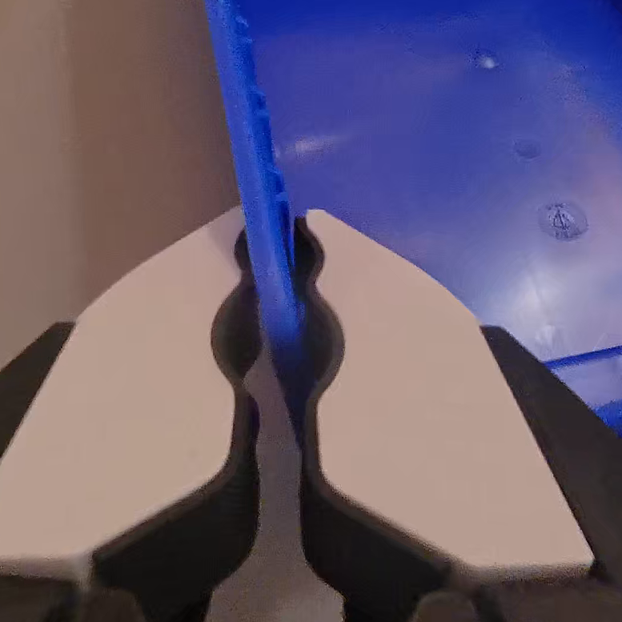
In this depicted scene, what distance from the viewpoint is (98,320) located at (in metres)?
0.094

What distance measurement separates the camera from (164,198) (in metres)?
0.225

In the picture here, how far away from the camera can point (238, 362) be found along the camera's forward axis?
10.2cm

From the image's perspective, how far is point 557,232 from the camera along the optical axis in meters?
0.217

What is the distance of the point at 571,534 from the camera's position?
0.070 meters
